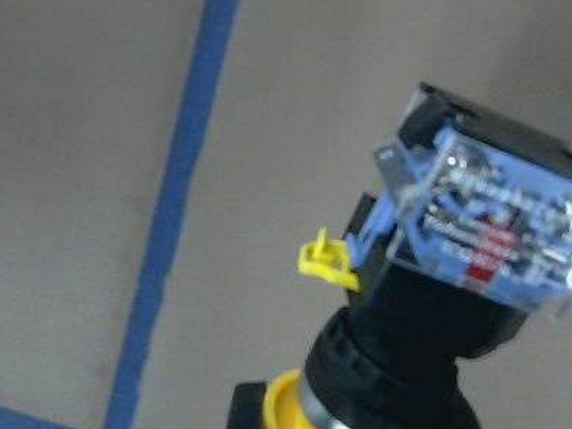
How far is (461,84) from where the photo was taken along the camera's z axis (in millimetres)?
200

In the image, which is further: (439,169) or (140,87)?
(140,87)

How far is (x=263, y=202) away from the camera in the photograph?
21.4 cm

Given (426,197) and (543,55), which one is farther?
(543,55)

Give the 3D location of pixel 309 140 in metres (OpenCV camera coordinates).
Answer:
(0.007, -0.023, 0.208)

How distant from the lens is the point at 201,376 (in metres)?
0.233

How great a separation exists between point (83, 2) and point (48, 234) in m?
0.076

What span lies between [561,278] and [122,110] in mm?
148

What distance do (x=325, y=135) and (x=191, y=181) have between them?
46mm

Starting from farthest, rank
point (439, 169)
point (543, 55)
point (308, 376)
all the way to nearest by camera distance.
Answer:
point (543, 55) > point (308, 376) > point (439, 169)

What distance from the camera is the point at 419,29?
0.647 feet

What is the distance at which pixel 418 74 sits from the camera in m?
0.200

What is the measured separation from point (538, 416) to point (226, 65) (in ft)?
0.513

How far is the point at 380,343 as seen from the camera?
0.379ft

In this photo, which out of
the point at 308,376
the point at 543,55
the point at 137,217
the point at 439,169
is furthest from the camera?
the point at 137,217

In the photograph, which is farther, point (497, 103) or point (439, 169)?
point (497, 103)

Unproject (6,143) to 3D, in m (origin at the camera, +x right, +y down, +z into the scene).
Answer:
(-0.089, -0.023, 0.215)

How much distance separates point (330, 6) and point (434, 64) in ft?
0.118

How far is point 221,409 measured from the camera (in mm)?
236

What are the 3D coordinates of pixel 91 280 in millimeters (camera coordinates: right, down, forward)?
(-65, 22, 226)

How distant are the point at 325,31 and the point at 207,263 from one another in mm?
84

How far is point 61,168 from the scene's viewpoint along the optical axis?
8.50 inches

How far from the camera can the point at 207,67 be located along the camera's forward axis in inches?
8.04
